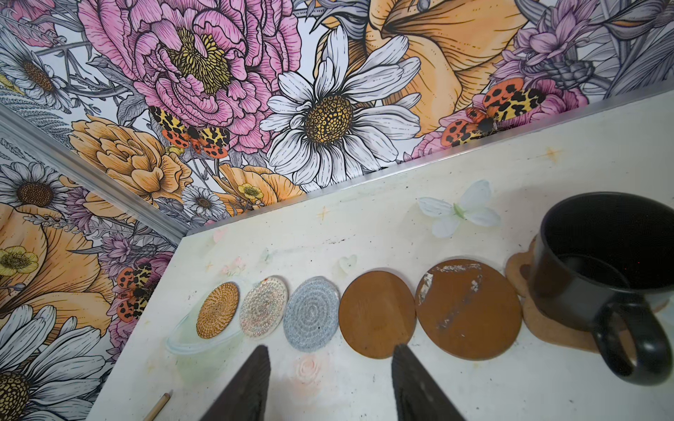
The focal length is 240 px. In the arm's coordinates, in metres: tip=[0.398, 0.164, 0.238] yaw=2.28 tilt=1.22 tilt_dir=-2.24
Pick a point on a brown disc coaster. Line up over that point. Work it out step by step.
Brown disc coaster: pixel (377, 319)
Where the gripper would land: (429, 406)
Offset right in the image ≈ -0.041 m
Offset up in the image ≈ 0.089 m
Image right, in the arm's axes = (cos(yaw), sin(yaw)) = (cos(2.28), sin(2.28)) = (-0.651, 0.759)
Image up, in the arm's axes = (-sin(yaw), cos(yaw)) = (-0.759, -0.651)
Move = offset right · image right + offset up · image up = -0.041 · (-0.651, 0.759) + 0.089 · (-0.759, -0.651) = (-0.041, -0.089) m
Target = tip + move = (0.398, 0.164) + (-0.041, -0.089) = (0.357, 0.075) m
Length of the move = √((-0.041)² + (-0.089)²) = 0.098 m
Lined up before the move (within 0.02 m)? 0.098 ≥ 0.02, so no
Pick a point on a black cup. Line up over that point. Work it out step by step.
Black cup: pixel (602, 274)
Where the gripper would land: (429, 406)
Offset right in the image ≈ 0.194 m
Offset up in the image ≈ 0.091 m
Image right, in the arm's axes = (cos(yaw), sin(yaw)) = (cos(2.28), sin(2.28)) = (-0.651, 0.759)
Image up, in the arm's axes = (-sin(yaw), cos(yaw)) = (-0.759, -0.651)
Move = offset right · image right + offset up · image up = 0.194 · (-0.651, 0.759) + 0.091 · (-0.759, -0.651) = (-0.195, 0.088) m
Target = tip + move = (0.398, 0.164) + (-0.195, 0.088) = (0.203, 0.252) m
Length of the move = √((-0.195)² + 0.088²) = 0.214 m
Lined up before the move (within 0.02 m)? 0.214 ≥ 0.02, so no
